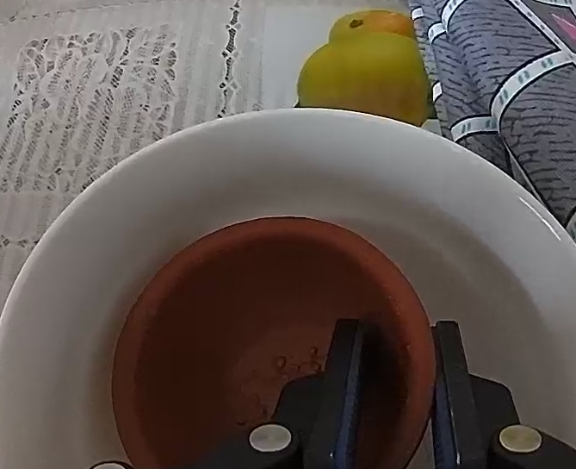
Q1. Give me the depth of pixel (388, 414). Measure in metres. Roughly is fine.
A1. 0.11 m

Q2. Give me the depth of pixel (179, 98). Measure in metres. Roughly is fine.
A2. 0.20 m

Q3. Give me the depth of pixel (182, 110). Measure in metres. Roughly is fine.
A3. 0.20 m

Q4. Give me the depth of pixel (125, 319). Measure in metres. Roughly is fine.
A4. 0.12 m

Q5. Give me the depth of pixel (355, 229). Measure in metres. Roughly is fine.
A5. 0.12 m

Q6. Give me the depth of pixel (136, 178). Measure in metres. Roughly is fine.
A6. 0.11 m

